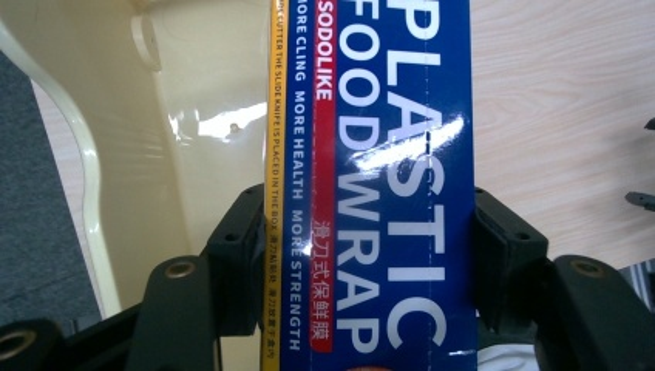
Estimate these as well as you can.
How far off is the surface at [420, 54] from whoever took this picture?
about 9.0 centimetres
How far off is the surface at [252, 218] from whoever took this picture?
about 8.0 centimetres
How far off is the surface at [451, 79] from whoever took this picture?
about 9.0 centimetres
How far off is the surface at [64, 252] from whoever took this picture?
about 96.1 centimetres
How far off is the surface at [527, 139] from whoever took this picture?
about 41.7 centimetres
